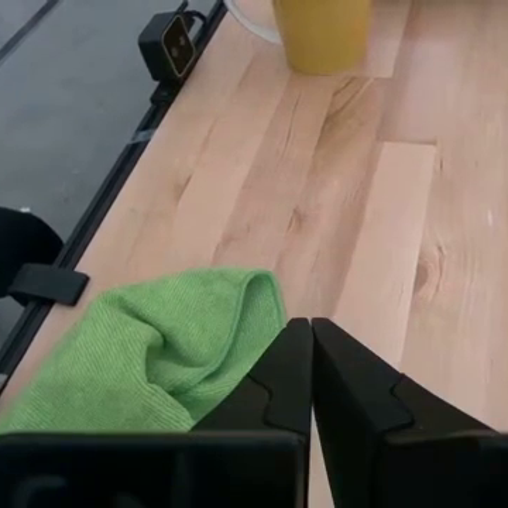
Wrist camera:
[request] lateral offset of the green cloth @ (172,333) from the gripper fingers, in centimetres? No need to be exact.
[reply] 7 to the left
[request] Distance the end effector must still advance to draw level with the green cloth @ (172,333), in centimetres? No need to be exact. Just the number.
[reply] 14
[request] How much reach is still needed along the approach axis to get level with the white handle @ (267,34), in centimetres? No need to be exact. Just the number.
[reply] 39
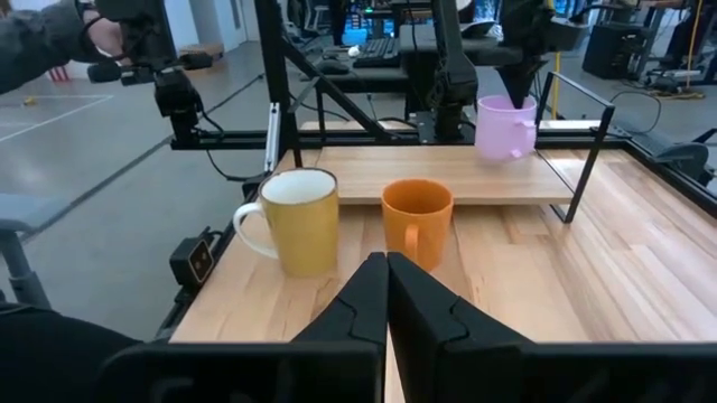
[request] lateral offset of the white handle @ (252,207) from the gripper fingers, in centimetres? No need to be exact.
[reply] 13 to the left
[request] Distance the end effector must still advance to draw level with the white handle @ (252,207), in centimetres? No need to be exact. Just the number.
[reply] 31
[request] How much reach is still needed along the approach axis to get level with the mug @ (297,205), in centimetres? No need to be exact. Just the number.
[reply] 29
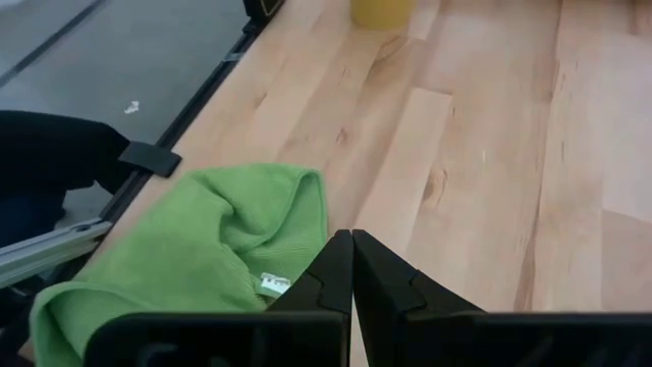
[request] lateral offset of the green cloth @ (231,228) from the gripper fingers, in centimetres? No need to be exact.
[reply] 8 to the left
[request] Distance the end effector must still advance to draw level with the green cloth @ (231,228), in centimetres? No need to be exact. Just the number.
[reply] 13
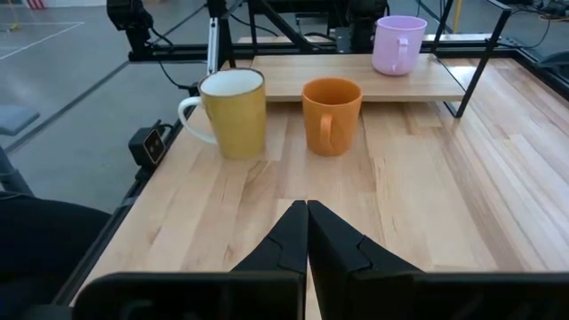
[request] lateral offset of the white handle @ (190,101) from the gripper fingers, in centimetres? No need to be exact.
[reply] 14 to the left
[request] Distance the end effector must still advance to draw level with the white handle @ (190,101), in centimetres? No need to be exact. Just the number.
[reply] 32
